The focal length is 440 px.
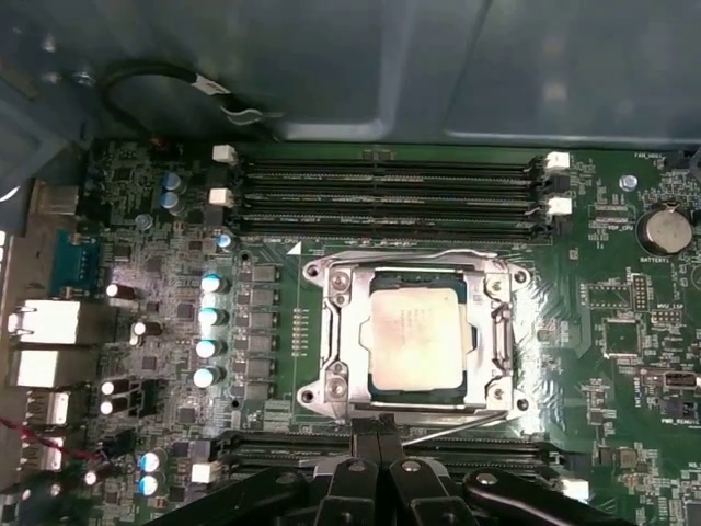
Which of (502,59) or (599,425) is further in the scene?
(599,425)

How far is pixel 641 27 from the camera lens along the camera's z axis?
12.8 centimetres

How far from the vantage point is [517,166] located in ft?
0.655

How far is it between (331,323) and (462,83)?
110mm

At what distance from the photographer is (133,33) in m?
0.139

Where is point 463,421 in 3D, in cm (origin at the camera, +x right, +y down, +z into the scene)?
(5.0, 6.6, 18.7)

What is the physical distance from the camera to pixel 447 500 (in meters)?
0.093

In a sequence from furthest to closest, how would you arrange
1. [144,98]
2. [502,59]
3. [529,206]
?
[529,206] > [144,98] > [502,59]

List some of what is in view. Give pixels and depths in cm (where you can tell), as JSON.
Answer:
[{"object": "thin wire locking lever", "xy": [471, 421]}, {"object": "coin battery", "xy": [665, 229], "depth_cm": 19.3}, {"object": "cpu cover", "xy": [334, 330], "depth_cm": 19.0}]

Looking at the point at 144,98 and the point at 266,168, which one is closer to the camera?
the point at 144,98

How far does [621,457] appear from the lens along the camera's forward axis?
18.4 centimetres

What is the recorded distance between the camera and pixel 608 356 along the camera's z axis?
0.192 meters

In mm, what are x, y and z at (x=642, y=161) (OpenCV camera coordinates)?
(140, -50, 204)

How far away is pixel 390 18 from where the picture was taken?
12.9cm

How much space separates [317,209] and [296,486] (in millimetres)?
125

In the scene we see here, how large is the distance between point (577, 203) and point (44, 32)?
0.218m

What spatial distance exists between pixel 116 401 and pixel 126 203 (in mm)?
91

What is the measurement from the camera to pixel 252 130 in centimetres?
20.3
